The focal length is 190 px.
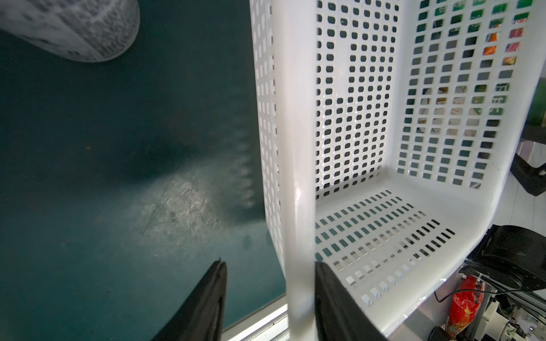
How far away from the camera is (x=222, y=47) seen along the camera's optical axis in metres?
0.14

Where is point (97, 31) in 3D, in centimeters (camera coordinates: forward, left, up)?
(8.1, 7.3, 5.3)

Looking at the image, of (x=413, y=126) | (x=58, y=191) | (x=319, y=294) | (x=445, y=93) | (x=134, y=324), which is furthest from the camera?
(x=413, y=126)

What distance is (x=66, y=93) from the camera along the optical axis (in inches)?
4.07

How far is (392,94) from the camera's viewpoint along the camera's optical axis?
23.1cm

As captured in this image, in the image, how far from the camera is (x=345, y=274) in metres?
0.18

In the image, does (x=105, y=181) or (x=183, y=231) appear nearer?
(x=105, y=181)

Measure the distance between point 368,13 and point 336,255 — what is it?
0.23 metres

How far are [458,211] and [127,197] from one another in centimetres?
31.8

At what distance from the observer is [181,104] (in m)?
0.13

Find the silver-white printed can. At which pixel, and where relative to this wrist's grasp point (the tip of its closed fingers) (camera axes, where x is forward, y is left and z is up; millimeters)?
(67, 29), offset (-26, 74, 97)

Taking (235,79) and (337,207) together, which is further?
(337,207)

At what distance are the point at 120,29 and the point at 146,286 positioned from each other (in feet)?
0.53

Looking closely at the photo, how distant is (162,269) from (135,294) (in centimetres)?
2.4

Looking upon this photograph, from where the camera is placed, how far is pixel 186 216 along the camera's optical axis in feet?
0.49

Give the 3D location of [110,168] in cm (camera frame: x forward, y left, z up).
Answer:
(12.0, 10.1, -0.1)

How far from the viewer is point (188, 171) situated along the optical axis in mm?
143

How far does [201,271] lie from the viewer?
0.553 ft
